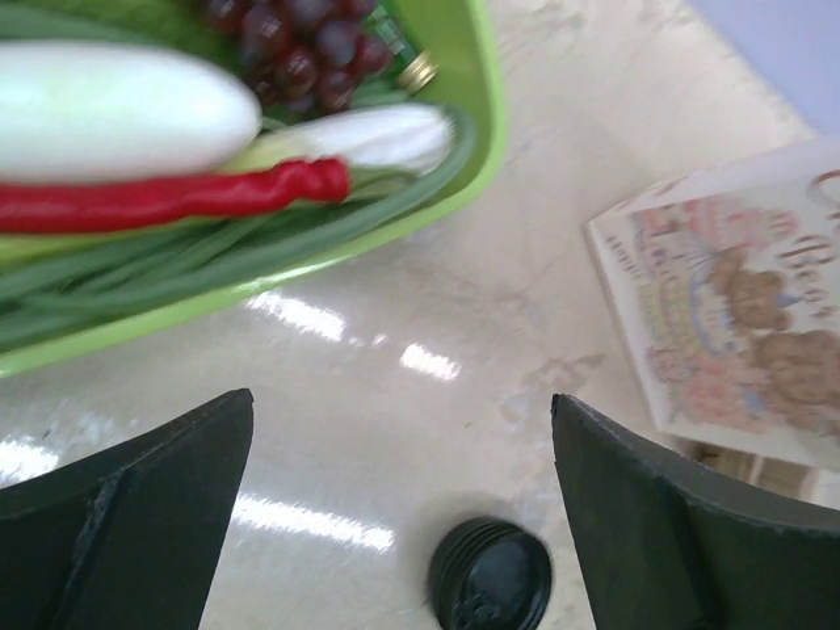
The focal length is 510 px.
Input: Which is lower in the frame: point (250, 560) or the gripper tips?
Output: Point (250, 560) is lower in the frame.
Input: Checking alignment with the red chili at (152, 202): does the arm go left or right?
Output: Left for the red chili at (152, 202).
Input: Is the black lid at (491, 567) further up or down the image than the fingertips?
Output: The black lid at (491, 567) is further down in the image.
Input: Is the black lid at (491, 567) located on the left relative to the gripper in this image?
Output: No
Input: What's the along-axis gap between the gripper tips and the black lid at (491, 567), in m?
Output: 0.027 m or so.
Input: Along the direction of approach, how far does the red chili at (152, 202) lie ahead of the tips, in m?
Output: Roughly 0.107 m ahead of the tips.
